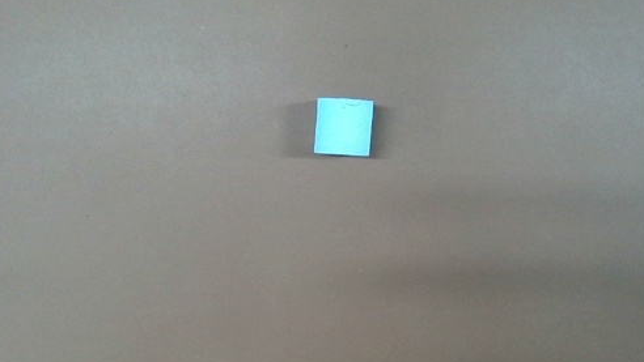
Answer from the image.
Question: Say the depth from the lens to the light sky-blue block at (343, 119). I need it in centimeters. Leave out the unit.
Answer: 55.6

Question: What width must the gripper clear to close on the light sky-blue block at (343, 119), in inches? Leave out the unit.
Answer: 2.4

